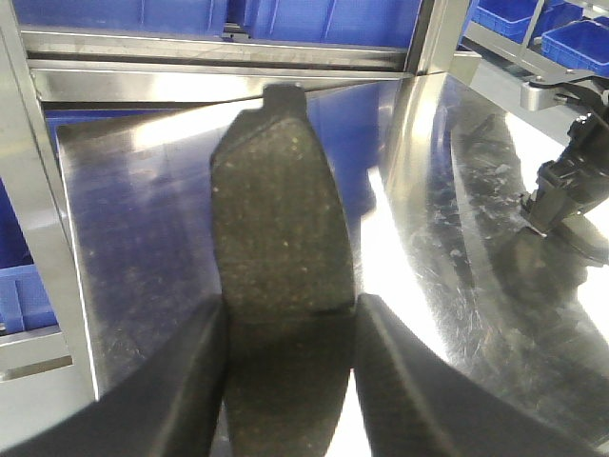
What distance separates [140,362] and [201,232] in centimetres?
14.0

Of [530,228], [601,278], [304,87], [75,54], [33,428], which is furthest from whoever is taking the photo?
[33,428]

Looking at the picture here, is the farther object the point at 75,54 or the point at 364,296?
the point at 75,54

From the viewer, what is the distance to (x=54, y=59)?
566mm

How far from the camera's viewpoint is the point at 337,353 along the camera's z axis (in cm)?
11.6

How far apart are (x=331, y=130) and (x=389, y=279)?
0.869 feet

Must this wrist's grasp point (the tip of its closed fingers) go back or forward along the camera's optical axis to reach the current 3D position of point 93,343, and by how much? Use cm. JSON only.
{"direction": "forward", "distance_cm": 23.3}

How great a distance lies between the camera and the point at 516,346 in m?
0.376

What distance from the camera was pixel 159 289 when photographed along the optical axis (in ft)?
1.294

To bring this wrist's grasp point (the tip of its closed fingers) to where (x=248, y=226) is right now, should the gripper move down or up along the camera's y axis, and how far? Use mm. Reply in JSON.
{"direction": "up", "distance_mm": 26}

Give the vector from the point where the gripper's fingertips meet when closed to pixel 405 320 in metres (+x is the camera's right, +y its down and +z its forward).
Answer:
(0.092, 0.062, 0.266)

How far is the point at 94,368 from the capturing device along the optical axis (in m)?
0.335

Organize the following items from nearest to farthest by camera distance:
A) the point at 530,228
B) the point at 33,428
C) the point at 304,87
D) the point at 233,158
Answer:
the point at 233,158 < the point at 530,228 < the point at 304,87 < the point at 33,428

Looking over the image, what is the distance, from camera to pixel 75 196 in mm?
478

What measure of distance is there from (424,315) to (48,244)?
1.695 ft

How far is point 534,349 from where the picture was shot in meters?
0.375

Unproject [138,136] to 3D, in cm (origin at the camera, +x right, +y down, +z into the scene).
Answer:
(-18.8, -8.7, 57.1)

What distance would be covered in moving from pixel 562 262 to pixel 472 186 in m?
0.129

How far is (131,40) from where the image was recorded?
588mm

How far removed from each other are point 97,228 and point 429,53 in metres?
0.586

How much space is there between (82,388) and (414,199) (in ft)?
3.296

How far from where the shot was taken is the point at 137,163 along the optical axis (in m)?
0.529

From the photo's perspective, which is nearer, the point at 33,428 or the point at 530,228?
the point at 530,228

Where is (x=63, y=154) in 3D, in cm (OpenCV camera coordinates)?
(-25.8, -6.0, 53.0)

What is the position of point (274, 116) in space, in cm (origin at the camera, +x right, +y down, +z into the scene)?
(-0.4, -1.9, 9.8)

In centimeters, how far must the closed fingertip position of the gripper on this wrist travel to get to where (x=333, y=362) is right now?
1.3

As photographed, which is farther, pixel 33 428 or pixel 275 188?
pixel 33 428
